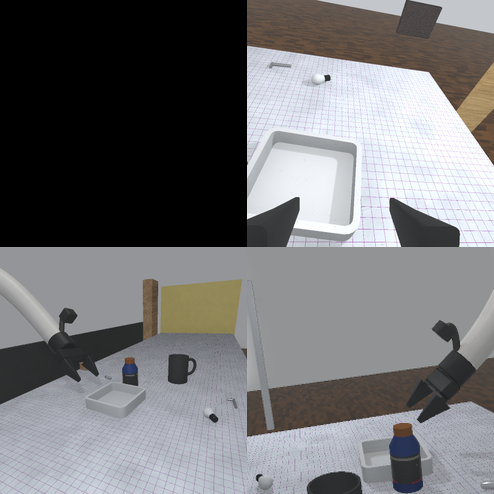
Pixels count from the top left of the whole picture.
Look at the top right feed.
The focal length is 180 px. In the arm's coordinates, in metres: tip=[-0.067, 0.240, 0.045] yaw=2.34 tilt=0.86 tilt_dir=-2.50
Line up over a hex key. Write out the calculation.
Hex key: pixel (279, 64)
Spot straight below the gripper: (335, 230)
Gap right in the image ≈ -0.148 m
Gap up in the image ≈ 0.337 m
Image right, in the arm's axes = (cos(yaw), sin(yaw)) = (cos(2.34), sin(2.34)) = (-0.696, 0.718)
Image up, in the arm's axes = (-sin(yaw), cos(yaw)) = (-0.718, -0.696)
Move = gap right × image right + gap up × image up = -0.148 × (-0.696, 0.718) + 0.337 × (-0.718, -0.696) = (-0.139, -0.341) m
New position = tip + move = (-0.067, 0.240) + (-0.139, -0.341) = (-0.206, -0.101) m
Length of the move = √((-0.139)² + (-0.341)²) = 0.368 m
Already lined up (within 0.02 m)? 0.368 ≥ 0.02, so no
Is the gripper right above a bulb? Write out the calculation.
Bulb: pixel (320, 79)
Spot straight below the gripper: (335, 230)
Gap right in the image ≈ -0.048 m
Gap up in the image ≈ 0.277 m
Image right, in the arm's axes = (cos(yaw), sin(yaw)) = (cos(2.34), sin(2.34)) = (-0.696, 0.718)
Image up, in the arm's axes = (-sin(yaw), cos(yaw)) = (-0.718, -0.696)
Move = gap right × image right + gap up × image up = -0.048 × (-0.696, 0.718) + 0.277 × (-0.718, -0.696) = (-0.165, -0.227) m
New position = tip + move = (-0.067, 0.240) + (-0.165, -0.227) = (-0.232, 0.013) m
Length of the move = √((-0.165)² + (-0.227)²) = 0.281 m
Lined up (within 0.02 m)? 0.281 ≥ 0.02, so no
